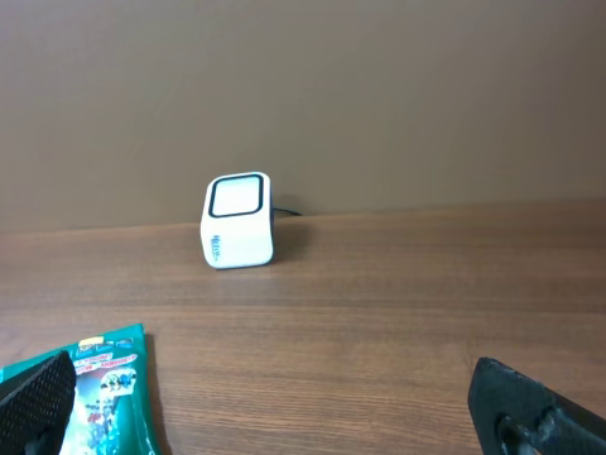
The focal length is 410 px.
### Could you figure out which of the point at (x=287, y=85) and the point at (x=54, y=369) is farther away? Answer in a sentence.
Depth comparison of the point at (x=287, y=85) and the point at (x=54, y=369): the farther is the point at (x=287, y=85).

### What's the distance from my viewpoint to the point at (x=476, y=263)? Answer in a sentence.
The camera is separated from the point at (x=476, y=263) by 46.8 cm.

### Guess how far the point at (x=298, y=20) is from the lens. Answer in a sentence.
Seen from the camera, the point at (x=298, y=20) lies at a depth of 52.0 cm.

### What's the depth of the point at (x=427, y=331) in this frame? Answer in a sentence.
From where the picture was taken, the point at (x=427, y=331) is about 37.6 cm away.

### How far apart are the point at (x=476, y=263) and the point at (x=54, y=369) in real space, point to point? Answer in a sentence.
The real-world distance between the point at (x=476, y=263) and the point at (x=54, y=369) is approximately 45.6 cm.

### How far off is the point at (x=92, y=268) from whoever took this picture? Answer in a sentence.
The point at (x=92, y=268) lies at roughly 56.9 cm from the camera.

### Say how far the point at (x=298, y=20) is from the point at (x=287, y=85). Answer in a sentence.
The segment joining the point at (x=298, y=20) and the point at (x=287, y=85) has a length of 8.1 cm.

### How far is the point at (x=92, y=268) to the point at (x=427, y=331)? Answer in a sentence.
Measured point to point, the point at (x=92, y=268) and the point at (x=427, y=331) are 45.8 cm apart.

